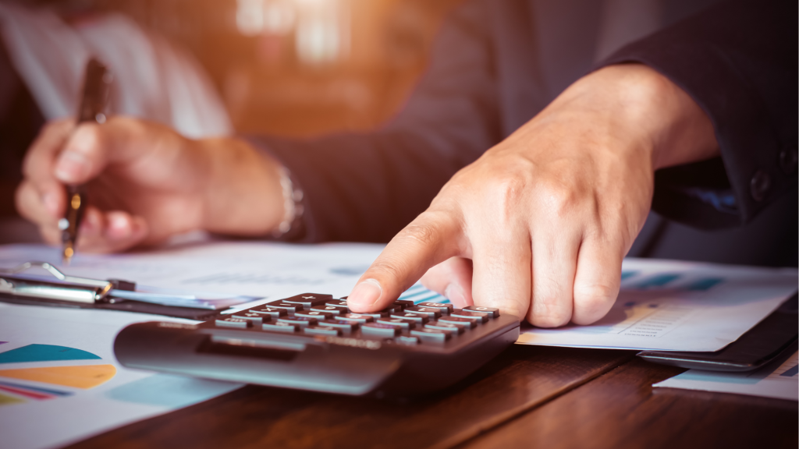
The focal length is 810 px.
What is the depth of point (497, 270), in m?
0.330
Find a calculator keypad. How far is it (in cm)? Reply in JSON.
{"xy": [361, 324], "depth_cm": 28.1}
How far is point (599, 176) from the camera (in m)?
0.347
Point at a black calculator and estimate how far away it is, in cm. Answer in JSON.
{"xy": [328, 344], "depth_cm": 25.1}
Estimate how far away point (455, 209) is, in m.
0.344
